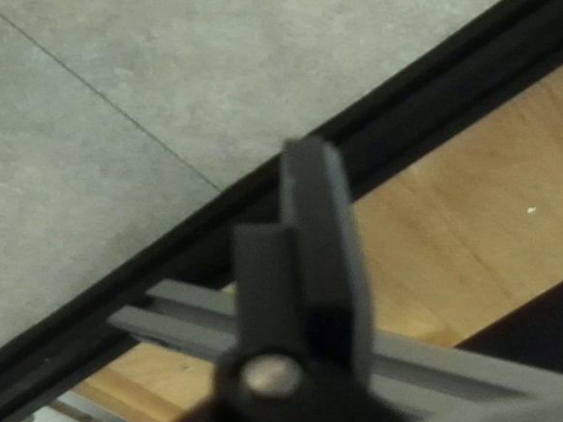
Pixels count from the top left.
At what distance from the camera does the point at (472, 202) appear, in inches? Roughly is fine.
15 in
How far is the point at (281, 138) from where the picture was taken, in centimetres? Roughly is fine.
34 cm
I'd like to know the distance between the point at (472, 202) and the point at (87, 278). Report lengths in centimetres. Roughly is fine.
14 cm
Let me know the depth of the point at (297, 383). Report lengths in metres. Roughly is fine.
0.11 m
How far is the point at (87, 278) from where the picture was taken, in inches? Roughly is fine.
14 in
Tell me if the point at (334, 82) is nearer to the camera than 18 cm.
No
